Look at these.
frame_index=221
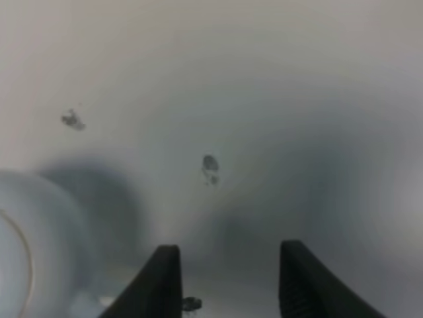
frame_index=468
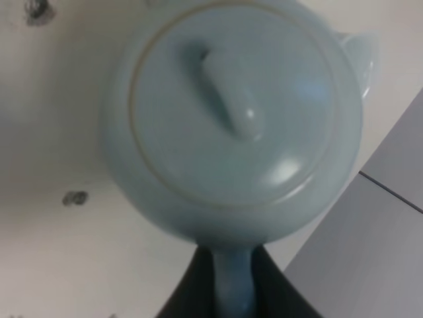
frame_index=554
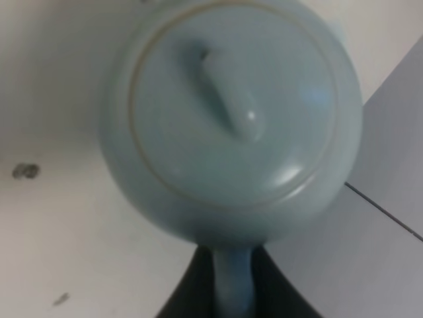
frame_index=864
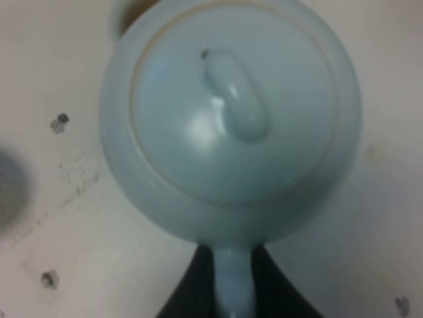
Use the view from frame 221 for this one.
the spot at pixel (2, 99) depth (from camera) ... 20.2 centimetres.
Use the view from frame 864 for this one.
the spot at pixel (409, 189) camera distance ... 25.3 centimetres.
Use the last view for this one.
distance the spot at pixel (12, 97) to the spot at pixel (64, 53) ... 4.1 centimetres.
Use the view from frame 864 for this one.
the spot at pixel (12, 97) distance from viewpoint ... 25.0 centimetres.
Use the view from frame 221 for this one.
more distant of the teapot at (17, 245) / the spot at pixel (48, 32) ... The spot at pixel (48, 32).
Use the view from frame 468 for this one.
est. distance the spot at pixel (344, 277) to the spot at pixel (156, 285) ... 30.3 centimetres.
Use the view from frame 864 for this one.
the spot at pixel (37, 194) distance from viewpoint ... 24.1 centimetres.
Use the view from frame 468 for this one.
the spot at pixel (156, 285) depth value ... 28.4 centimetres.
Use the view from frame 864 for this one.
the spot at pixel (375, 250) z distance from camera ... 24.4 centimetres.
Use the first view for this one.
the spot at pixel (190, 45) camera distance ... 21.2 centimetres.
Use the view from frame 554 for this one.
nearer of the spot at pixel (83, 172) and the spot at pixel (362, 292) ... The spot at pixel (83, 172).
